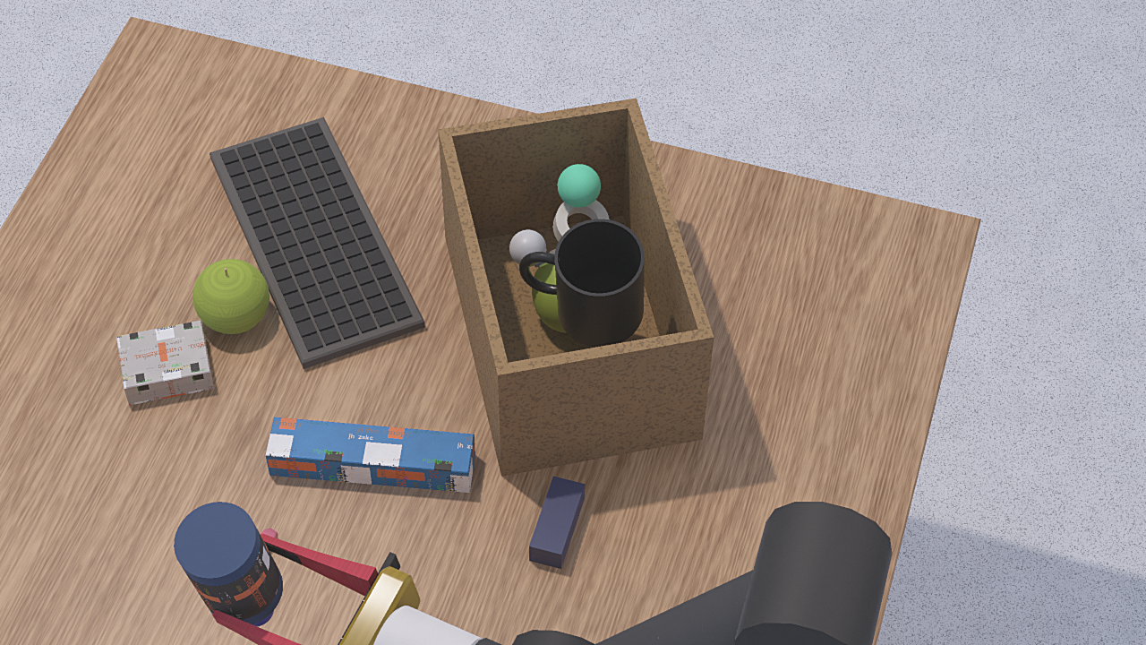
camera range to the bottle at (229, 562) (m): 1.54
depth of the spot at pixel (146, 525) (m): 1.92
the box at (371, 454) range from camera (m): 1.93
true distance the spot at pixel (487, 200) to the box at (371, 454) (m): 0.31
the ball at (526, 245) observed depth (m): 1.98
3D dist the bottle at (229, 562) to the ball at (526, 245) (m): 0.55
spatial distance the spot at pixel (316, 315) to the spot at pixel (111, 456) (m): 0.25
